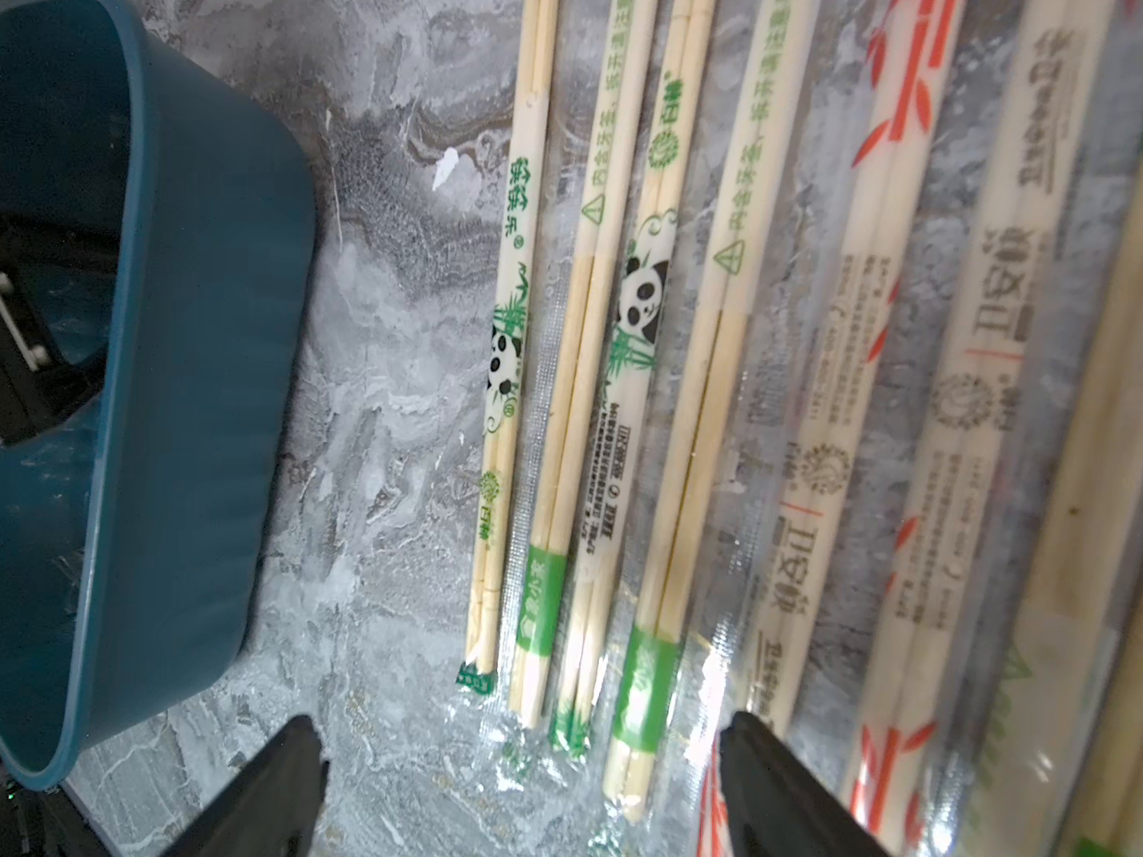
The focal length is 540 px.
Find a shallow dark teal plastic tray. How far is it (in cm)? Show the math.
Pixel: (100, 529)
Opposite edges: (99, 740), (145, 30)
Apparent size = √((145 - 99)² + (740 - 30)²) = 711 px
Real size ≈ 19.6 cm
Depth = focal length · real size / apparent size = 540 · 19.6 / 711 = 14.9 cm
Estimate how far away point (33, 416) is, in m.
0.15
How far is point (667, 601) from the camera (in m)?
0.13
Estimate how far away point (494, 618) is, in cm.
15.8
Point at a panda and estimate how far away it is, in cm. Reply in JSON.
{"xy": [505, 344], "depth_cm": 15.1}
